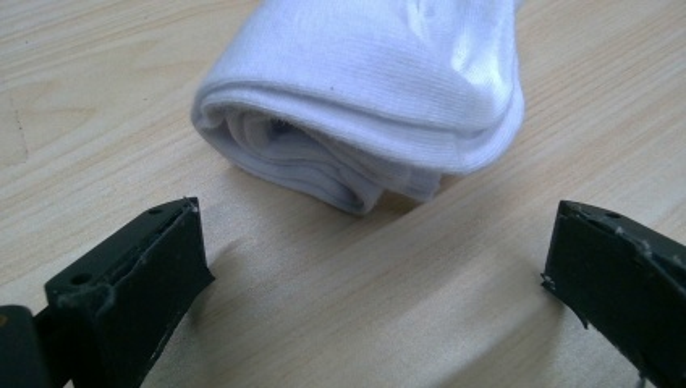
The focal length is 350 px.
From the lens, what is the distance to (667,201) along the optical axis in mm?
109

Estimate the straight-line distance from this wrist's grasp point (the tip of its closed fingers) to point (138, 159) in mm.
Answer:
80

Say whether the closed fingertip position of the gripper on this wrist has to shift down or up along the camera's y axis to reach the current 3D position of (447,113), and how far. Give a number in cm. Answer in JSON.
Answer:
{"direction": "up", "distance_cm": 2.5}

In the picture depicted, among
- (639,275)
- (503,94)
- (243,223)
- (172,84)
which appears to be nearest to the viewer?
(639,275)

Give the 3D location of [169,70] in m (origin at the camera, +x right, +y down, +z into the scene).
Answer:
(-0.067, -0.047, 0.133)

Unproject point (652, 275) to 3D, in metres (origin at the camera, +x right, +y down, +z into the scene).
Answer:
(0.054, 0.014, 0.060)

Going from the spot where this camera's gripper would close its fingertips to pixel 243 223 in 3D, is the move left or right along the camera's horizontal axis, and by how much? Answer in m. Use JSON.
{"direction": "left", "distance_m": 0.040}

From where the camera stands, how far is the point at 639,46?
5.43 inches

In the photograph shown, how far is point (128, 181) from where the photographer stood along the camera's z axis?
0.11 m

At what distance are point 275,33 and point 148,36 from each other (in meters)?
0.10

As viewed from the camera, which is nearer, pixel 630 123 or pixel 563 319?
pixel 563 319

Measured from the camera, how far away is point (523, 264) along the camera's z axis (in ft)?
0.33

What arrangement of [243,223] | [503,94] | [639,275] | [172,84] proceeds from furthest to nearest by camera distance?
[172,84] → [243,223] → [503,94] → [639,275]

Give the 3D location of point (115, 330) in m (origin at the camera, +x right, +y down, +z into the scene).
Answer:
(-0.038, 0.023, 0.058)

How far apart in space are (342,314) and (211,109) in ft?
0.20

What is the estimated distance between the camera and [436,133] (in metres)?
0.08

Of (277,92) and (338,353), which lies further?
(338,353)

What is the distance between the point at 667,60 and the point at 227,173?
0.556ft

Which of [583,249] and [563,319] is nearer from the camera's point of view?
[583,249]

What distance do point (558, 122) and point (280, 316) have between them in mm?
113

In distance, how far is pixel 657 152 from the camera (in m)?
0.12

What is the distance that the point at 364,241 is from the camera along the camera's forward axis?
104 mm

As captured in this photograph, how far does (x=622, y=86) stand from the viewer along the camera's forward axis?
0.13 m

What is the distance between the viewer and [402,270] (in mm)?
101

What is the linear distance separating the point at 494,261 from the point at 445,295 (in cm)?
1.8

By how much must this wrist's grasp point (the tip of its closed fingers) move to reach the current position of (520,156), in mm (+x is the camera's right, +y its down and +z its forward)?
(49, -20, 3)

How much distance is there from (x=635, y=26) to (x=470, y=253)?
0.13m
